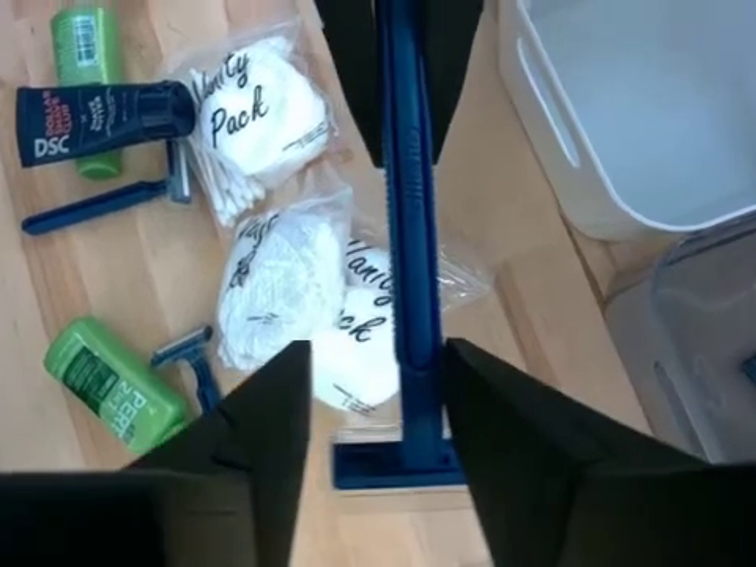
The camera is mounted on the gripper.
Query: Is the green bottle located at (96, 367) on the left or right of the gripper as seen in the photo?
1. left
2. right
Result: 1
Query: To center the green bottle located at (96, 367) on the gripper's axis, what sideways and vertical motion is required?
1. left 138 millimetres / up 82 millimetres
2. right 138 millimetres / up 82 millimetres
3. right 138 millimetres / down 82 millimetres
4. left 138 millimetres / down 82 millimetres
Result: 4
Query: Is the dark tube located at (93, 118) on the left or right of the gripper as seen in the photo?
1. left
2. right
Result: 1
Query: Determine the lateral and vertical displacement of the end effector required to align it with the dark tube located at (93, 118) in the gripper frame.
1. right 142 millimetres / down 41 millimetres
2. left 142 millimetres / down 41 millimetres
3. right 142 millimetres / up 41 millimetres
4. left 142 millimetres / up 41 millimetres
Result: 4
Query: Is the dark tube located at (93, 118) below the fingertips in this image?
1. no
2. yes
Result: 1
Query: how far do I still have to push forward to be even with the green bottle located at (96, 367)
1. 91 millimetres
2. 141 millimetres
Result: 2
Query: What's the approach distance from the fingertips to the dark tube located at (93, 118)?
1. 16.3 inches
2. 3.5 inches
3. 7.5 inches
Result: 3
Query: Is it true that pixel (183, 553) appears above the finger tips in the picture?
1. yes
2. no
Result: 2
